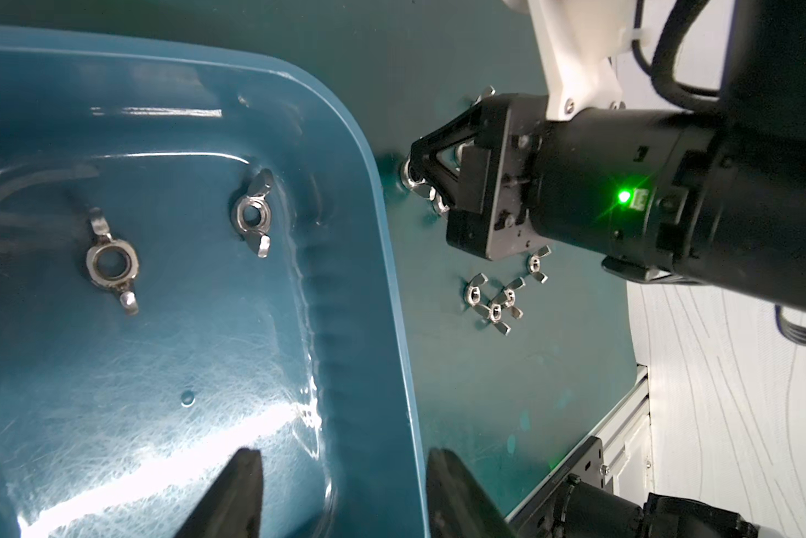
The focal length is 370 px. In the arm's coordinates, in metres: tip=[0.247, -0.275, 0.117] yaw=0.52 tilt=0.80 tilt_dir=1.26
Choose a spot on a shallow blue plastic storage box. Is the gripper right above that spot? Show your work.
Shallow blue plastic storage box: at (387, 287)
Where the gripper would land: (217, 384)
Gap right in the image ≈ 0.057 m
Gap up in the image ≈ 0.043 m
Image right, in the arm's axes = (cos(yaw), sin(yaw)) = (cos(0.52), sin(0.52)) = (0.868, 0.497)
Image up, in the arm's axes = (-sin(yaw), cos(yaw)) = (-0.497, 0.868)
Move = gap right · image right + gap up · image up = 0.057 · (0.868, 0.497) + 0.043 · (-0.497, 0.868) = (0.028, 0.066) m
Goal = tip + move = (0.247, -0.275) + (0.028, 0.066) = (0.275, -0.209) m
Length of the move = √(0.028² + 0.066²) = 0.072 m
Lined up (within 0.02 m)? 0.072 ≥ 0.02, so no
